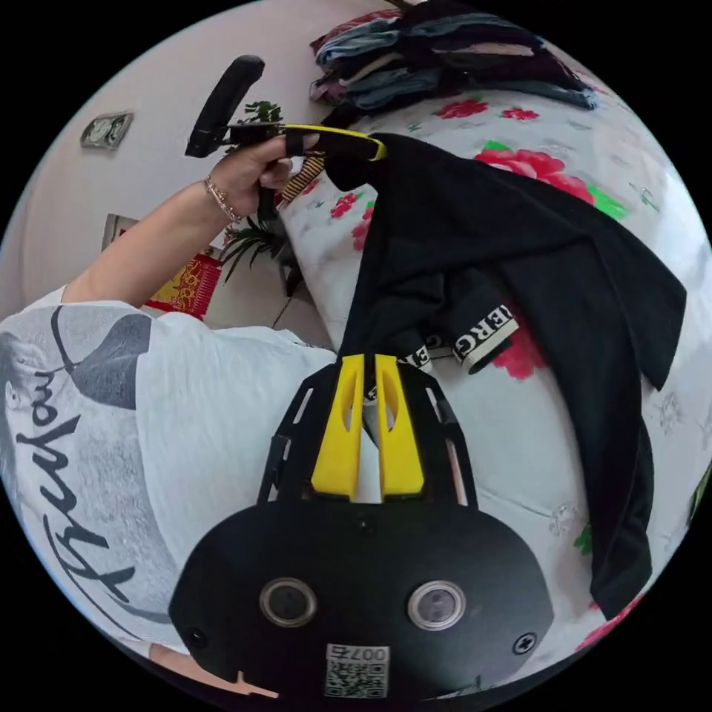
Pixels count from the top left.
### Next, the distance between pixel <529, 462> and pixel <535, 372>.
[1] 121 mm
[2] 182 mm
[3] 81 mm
3

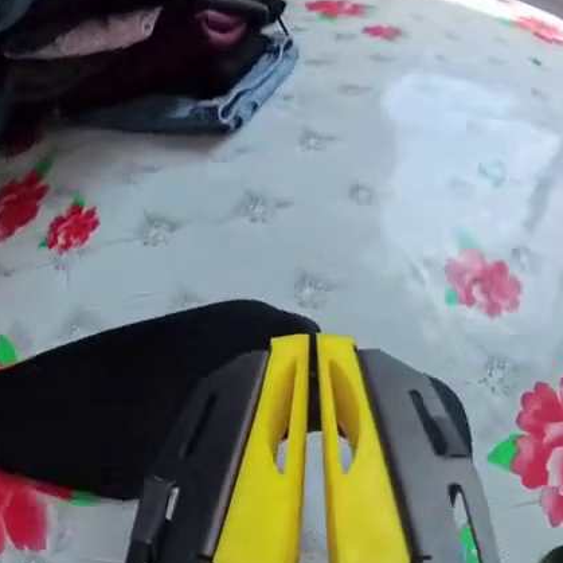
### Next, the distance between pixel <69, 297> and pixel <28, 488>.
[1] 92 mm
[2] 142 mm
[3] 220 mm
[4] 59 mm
3

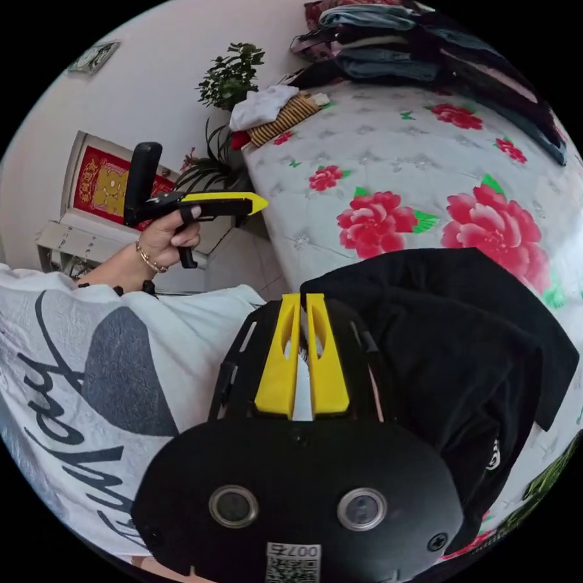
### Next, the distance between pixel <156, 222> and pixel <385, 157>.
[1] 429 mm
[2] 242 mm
1

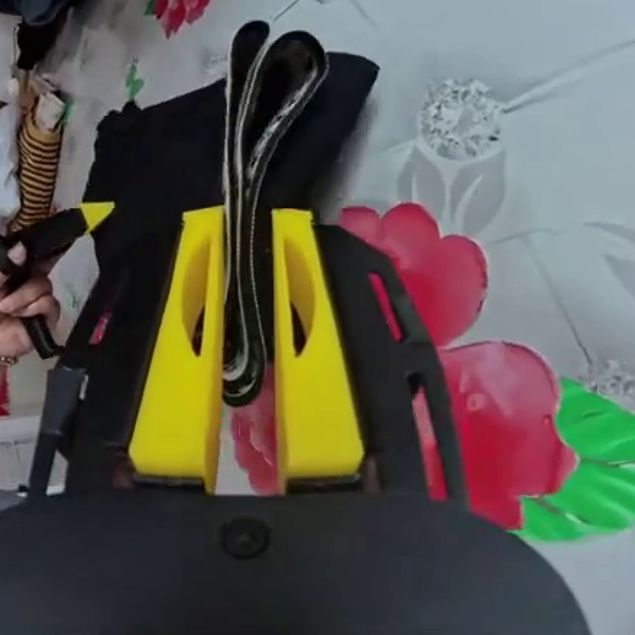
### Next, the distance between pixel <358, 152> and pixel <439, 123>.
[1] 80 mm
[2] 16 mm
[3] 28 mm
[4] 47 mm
4

